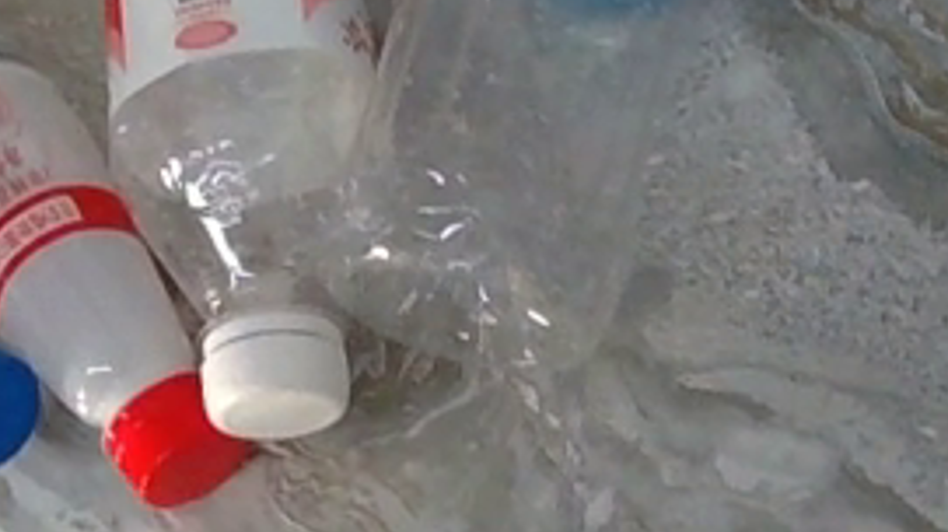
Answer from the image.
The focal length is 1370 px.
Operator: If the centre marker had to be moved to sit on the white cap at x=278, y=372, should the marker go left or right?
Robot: left
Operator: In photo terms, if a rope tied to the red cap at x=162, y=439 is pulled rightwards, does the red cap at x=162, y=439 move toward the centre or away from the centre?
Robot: toward the centre
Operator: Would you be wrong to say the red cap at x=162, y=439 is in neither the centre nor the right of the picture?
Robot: no
